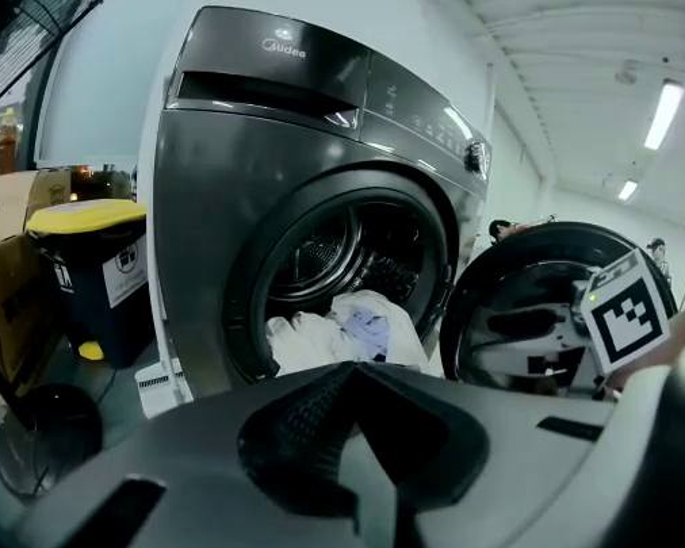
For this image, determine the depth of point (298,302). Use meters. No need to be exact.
0.77 m.
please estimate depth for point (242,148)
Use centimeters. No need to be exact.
16 cm.
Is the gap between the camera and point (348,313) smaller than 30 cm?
No.
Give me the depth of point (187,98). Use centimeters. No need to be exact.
12 cm.
